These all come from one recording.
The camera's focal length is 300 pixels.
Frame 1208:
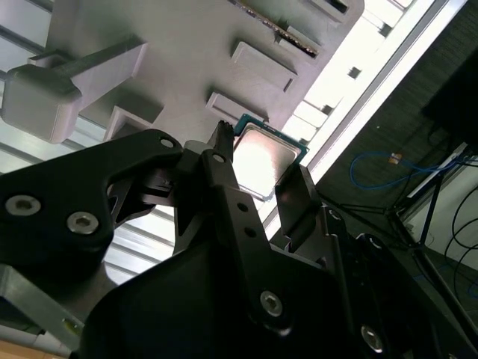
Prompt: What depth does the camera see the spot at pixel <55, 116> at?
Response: 13.8 cm

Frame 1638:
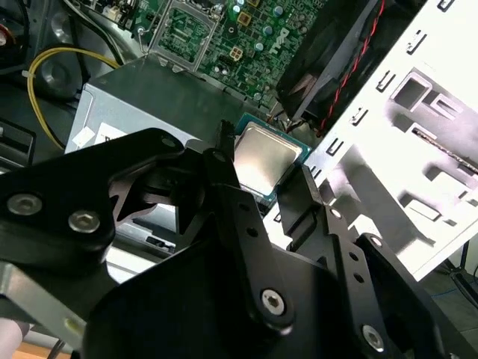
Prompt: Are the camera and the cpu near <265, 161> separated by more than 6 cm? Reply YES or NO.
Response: YES

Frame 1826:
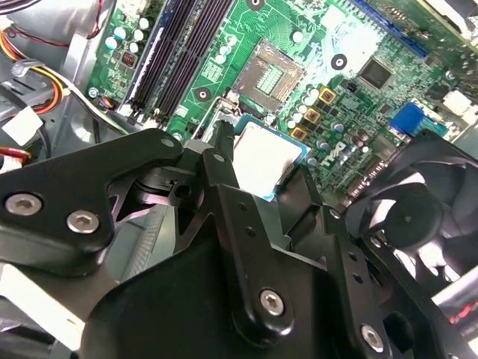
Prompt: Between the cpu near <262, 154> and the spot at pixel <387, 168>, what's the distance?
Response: 10.9 cm

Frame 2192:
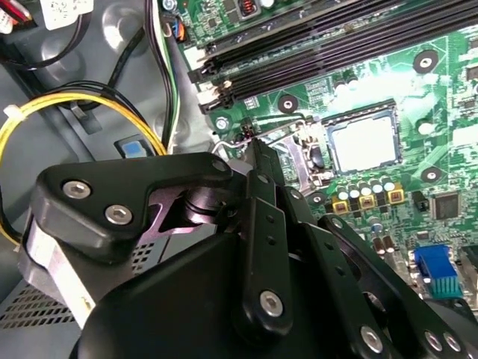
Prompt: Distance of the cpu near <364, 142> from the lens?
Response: 17.8 cm

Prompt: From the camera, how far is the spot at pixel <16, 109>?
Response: 12.9 cm

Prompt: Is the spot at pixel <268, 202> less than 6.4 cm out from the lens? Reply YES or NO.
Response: NO

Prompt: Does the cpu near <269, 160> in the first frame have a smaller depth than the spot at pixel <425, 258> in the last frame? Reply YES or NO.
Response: YES

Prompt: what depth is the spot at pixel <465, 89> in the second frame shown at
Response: 32.0 cm

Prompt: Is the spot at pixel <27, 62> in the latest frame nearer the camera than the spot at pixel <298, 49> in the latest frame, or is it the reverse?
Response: the spot at pixel <298, 49> in the latest frame

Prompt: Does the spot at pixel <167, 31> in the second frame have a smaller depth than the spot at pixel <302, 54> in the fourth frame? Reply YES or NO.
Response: NO

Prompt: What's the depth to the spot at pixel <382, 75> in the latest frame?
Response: 16.2 cm

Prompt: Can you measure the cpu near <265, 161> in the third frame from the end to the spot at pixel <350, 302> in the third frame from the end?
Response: 8.6 cm

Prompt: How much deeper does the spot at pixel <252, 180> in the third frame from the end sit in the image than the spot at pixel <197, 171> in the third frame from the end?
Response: 4.6 cm

